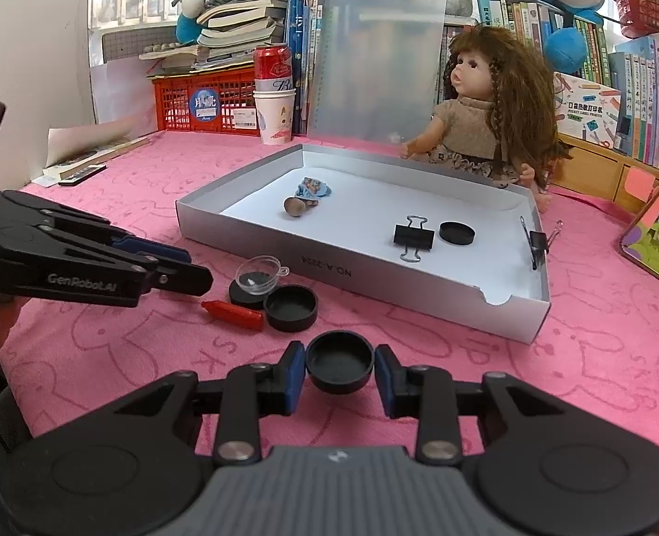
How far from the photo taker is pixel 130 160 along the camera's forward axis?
21.84 inches

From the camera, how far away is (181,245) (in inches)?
11.61

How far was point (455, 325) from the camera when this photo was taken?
21.5cm

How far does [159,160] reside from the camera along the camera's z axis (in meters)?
0.532

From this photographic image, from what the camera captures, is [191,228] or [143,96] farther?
[143,96]

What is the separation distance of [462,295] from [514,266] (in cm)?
10.3

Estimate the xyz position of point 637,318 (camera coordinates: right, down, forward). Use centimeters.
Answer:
(26.5, 4.5, 21.2)

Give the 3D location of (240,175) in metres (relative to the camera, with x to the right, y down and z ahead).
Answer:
(-0.097, -0.100, 0.361)

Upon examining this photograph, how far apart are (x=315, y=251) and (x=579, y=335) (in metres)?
0.203

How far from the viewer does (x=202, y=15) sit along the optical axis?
1.824ft

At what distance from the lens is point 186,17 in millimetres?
609

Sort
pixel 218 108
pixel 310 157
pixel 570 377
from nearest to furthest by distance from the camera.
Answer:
pixel 570 377 → pixel 310 157 → pixel 218 108

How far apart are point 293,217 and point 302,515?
30.9cm

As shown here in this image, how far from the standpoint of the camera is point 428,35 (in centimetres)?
45.8

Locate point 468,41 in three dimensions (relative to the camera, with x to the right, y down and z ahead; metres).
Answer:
(0.175, -0.290, 0.352)

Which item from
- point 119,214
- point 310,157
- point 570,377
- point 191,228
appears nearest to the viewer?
point 570,377

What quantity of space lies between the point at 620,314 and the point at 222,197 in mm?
393

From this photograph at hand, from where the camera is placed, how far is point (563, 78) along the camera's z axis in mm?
379

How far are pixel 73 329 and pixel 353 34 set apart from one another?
0.596m

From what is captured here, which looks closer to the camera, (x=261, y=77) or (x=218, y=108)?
(x=261, y=77)

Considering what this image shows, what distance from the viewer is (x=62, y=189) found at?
0.448 meters

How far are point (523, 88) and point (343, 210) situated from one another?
0.260 m
